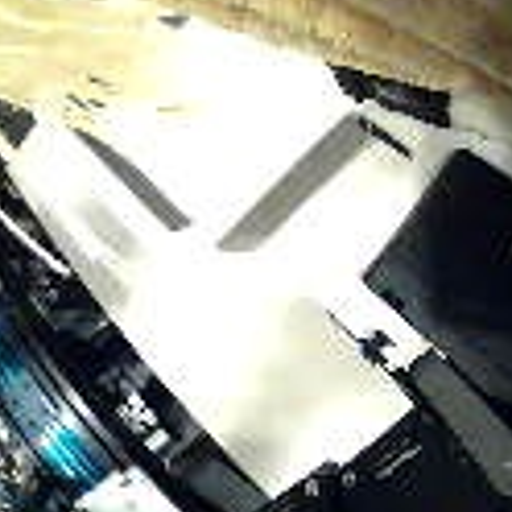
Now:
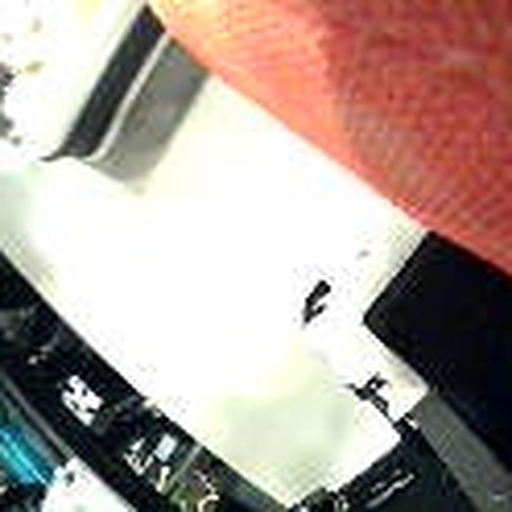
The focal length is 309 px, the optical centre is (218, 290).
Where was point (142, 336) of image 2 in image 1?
[211, 380]
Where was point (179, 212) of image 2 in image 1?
[268, 297]
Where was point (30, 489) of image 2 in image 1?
[72, 482]
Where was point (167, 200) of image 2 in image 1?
[260, 283]
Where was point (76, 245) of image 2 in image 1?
[162, 289]
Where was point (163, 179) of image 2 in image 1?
[260, 265]
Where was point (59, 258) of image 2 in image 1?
[141, 293]
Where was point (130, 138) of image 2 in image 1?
hidden
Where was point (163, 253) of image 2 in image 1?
[246, 324]
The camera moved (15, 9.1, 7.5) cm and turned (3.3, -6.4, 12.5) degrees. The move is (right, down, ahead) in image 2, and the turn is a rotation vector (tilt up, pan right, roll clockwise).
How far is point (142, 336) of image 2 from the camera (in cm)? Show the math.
In image 1: (211, 380)
Lens distortion: small
With the camera's turn undone = (211, 380) rotated by (-3.3, 6.4, -12.5) degrees = (268, 396)
Parallax in x = 268 - 142 = 126 px
Pixels from centre = 268 - 218 = 50 px
Depth = (focal length * move right - pixels from centre * move ahead) / parallax = (309 * 15 - 50 * 7.5) / 126 = (4635 - 375) / 126 = 4260 / 126 = 33.8 cm
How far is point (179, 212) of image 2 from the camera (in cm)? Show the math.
In image 1: (268, 297)
Lens distortion: small
With the camera's turn undone = (268, 297) rotated by (-3.3, 6.4, -12.5) degrees = (306, 300)
Parallax in x = 306 - 179 = 127 px
Pixels from centre = 306 - 218 = 88 px
Depth = (focal length * move right - pixels from centre * move ahead) / parallax = (309 * 15 - 88 * 7.5) / 127 = (4635 - 660) / 127 = 3975 / 127 = 31.3 cm
